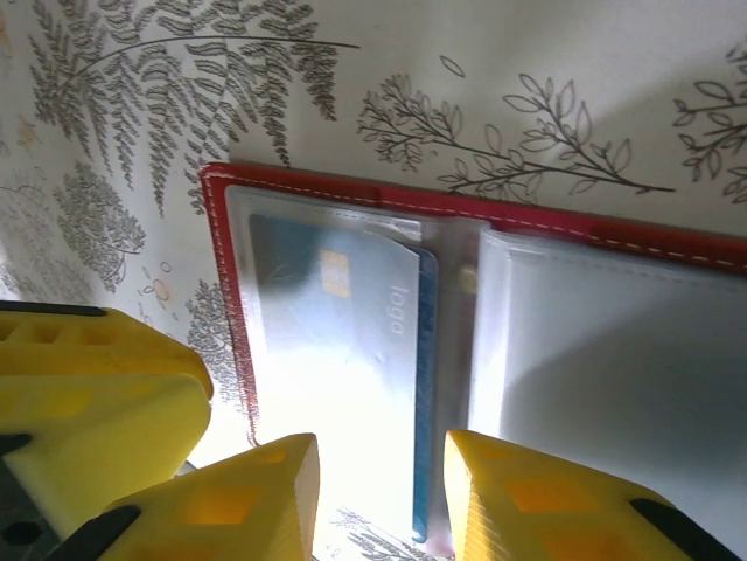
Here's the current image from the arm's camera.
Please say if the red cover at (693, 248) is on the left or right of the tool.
Right, judging by the image.
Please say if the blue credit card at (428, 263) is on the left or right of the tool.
Right, judging by the image.
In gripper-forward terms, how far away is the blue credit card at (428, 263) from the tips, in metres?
0.021 metres forward.
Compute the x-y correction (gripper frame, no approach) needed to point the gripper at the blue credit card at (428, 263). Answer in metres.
Shift 0.010 metres right and 0.033 metres up.
